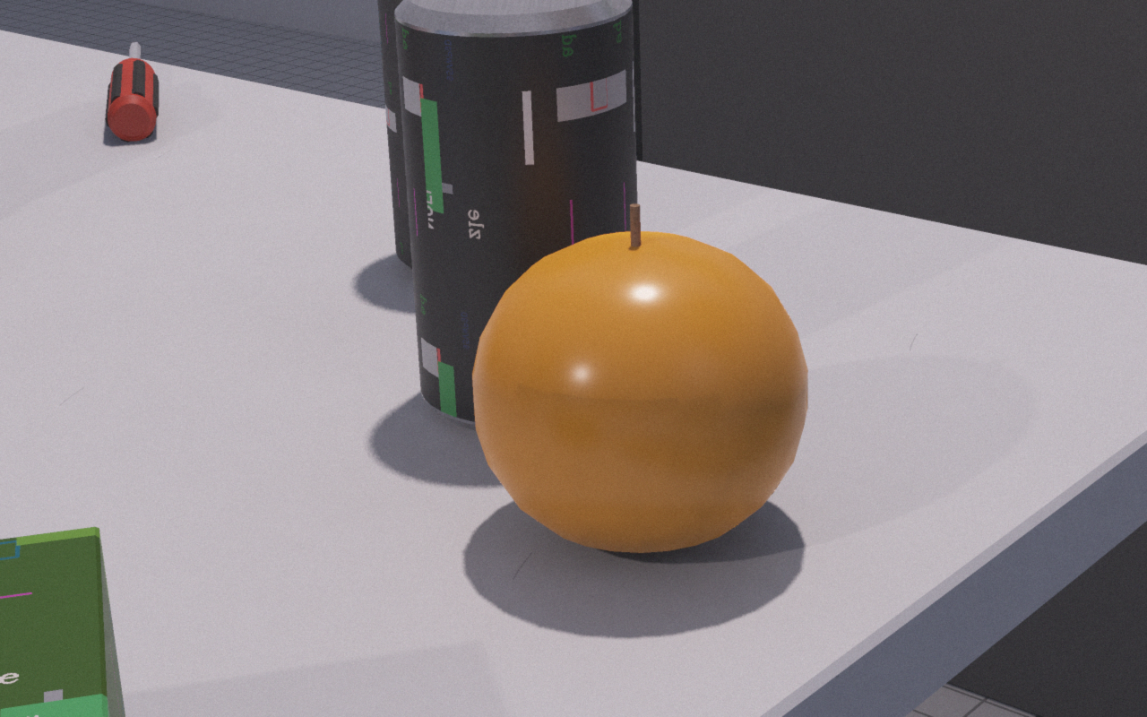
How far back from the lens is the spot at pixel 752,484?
The spot at pixel 752,484 is at a depth of 0.488 m.

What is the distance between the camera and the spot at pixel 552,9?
The spot at pixel 552,9 appears at a camera distance of 0.541 m.

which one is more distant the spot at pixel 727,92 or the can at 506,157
Of the spot at pixel 727,92 and the can at 506,157, the one sitting further away is the spot at pixel 727,92.

